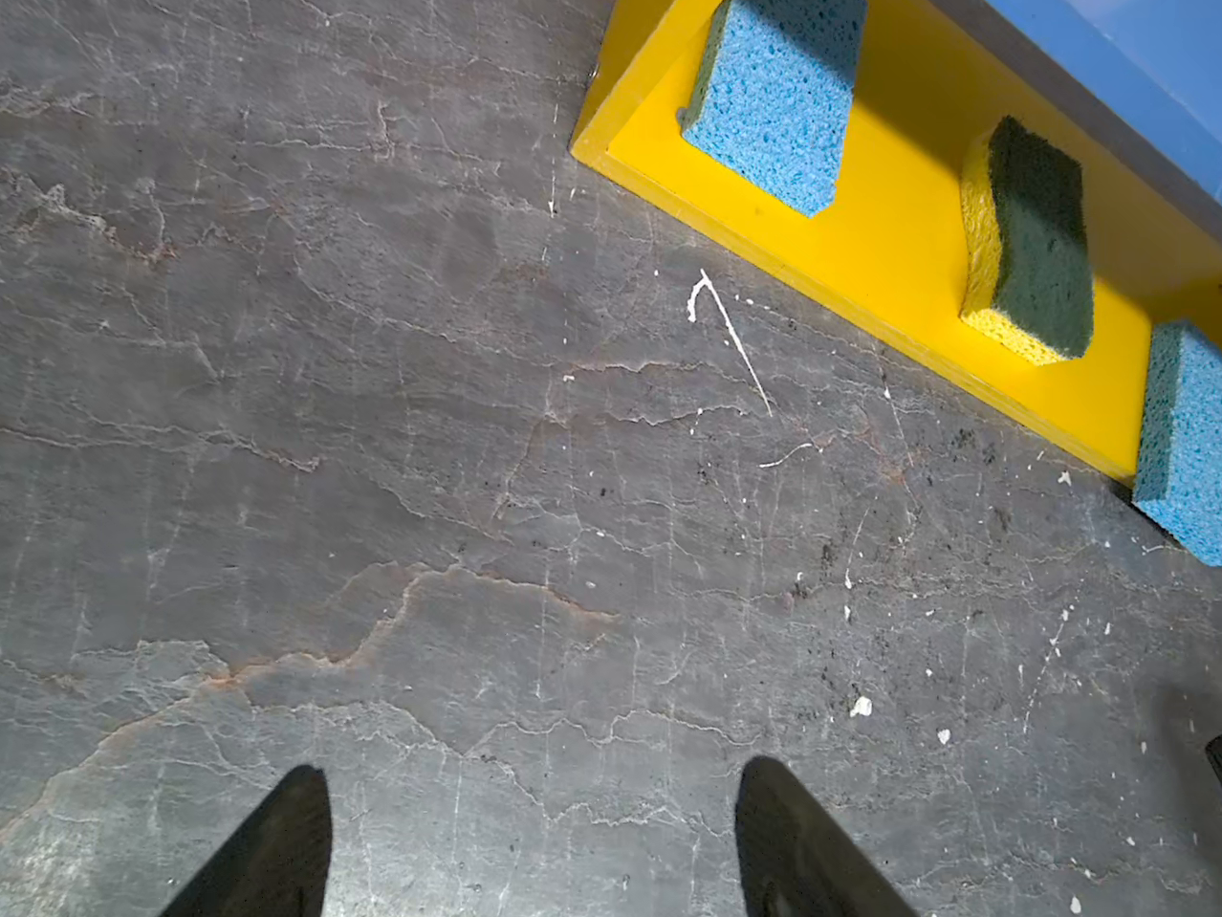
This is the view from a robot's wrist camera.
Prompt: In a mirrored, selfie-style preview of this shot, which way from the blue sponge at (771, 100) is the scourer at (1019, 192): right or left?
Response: left

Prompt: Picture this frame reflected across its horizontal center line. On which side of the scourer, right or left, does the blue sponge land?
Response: left

